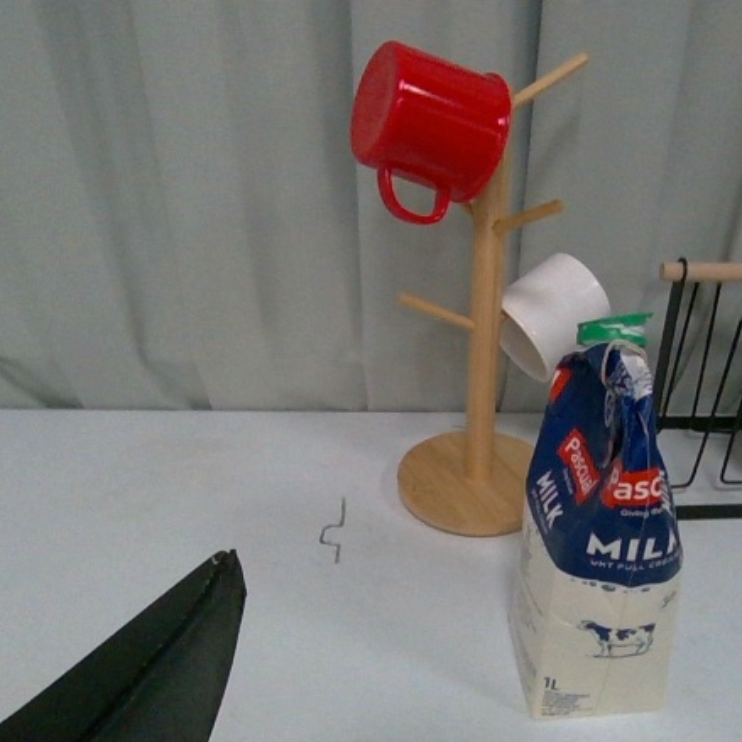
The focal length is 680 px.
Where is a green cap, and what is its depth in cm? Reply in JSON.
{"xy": [617, 328], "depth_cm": 29.7}
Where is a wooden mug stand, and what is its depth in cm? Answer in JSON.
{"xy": [463, 477], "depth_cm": 52.8}
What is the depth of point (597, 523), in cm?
28.8
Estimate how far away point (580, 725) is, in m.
0.364
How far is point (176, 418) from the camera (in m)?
0.619
